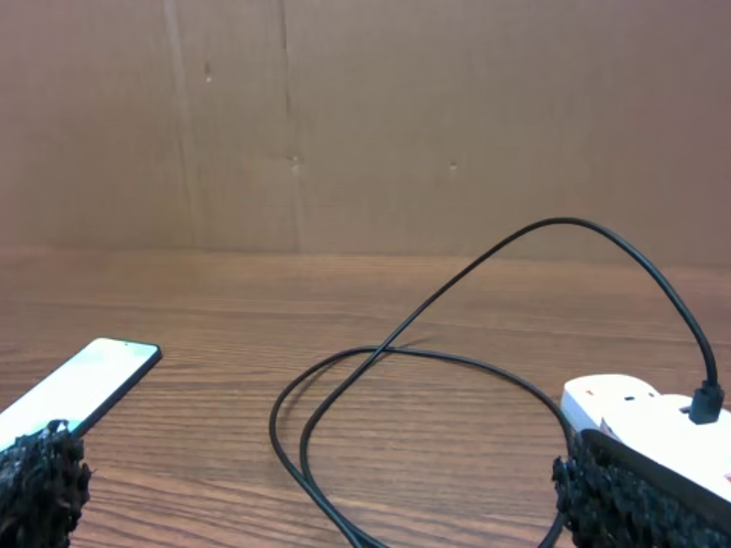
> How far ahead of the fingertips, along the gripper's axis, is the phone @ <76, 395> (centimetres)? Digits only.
24.5
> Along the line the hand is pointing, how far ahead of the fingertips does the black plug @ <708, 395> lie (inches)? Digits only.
5.5
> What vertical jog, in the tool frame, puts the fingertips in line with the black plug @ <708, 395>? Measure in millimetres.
down: 97
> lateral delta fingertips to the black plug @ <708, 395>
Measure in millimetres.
right: 201
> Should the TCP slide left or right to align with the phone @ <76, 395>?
left
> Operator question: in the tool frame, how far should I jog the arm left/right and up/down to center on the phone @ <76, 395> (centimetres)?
left: 20.6, down: 18.4
